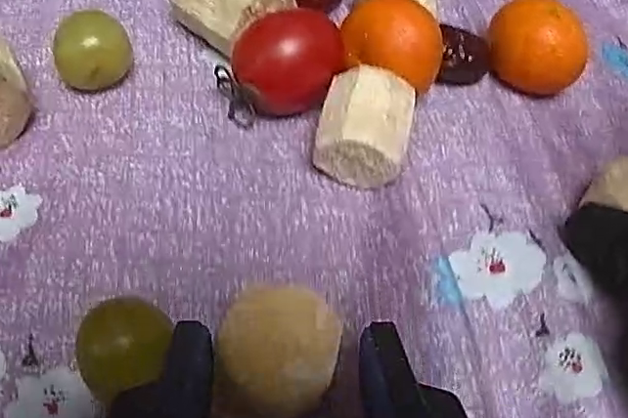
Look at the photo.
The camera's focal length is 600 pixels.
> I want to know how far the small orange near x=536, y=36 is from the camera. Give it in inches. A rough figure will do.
About 7in.
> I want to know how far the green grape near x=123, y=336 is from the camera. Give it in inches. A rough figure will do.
About 4in.
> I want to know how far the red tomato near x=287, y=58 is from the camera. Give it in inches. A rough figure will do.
About 6in.
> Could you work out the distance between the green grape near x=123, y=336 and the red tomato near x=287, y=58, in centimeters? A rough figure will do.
About 9cm.
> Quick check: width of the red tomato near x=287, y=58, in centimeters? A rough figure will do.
About 3cm.
